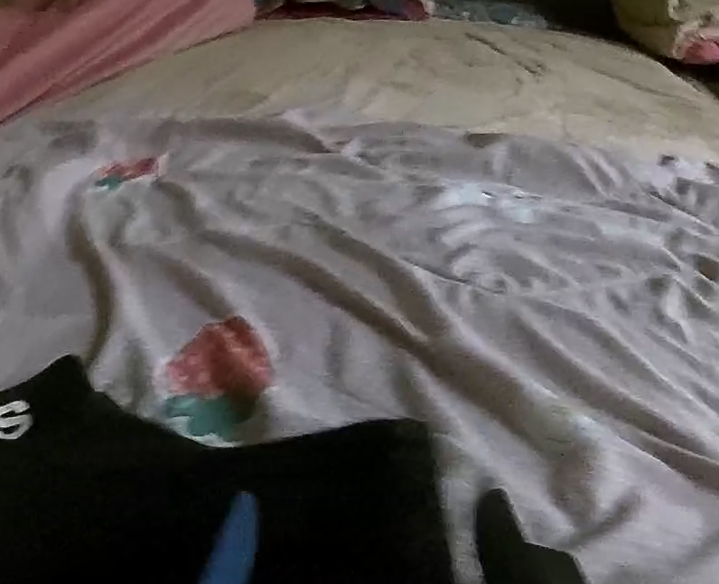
Question: Work out how far the spot at pixel (324, 383) is from the camera's viewpoint. Give it in centimeters. Round it. Write numbers in words.
Answer: twenty-three centimetres

Question: Work out how far the spot at pixel (384, 116) is from the camera's viewpoint. Give it in centimeters. Round it. Write numbers in words.
Answer: fifty-nine centimetres

Question: Work out how far the spot at pixel (255, 212) is from the camera's viewpoint. Give it in centimeters. Round it. Write numbers in words.
Answer: thirty-five centimetres

Question: Work out how far the spot at pixel (284, 315) is from the camera's viewpoint. Give it in centimeters. Round it. Write numbers in words.
Answer: twenty-six centimetres

